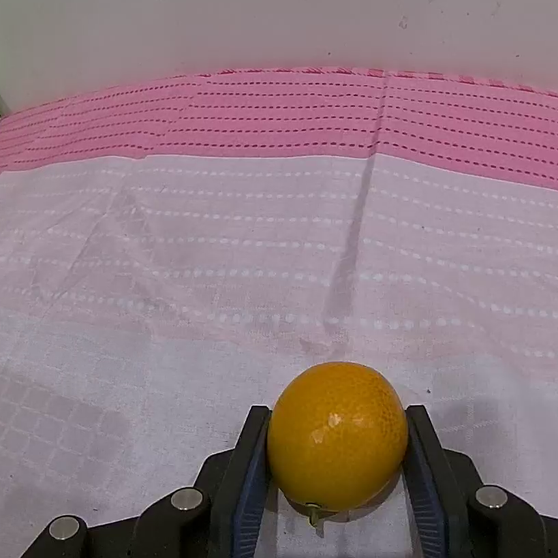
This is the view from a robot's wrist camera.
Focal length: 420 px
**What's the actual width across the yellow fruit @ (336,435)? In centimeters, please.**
Approximately 3.4 cm.

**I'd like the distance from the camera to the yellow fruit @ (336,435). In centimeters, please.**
Approximately 9.2 cm.

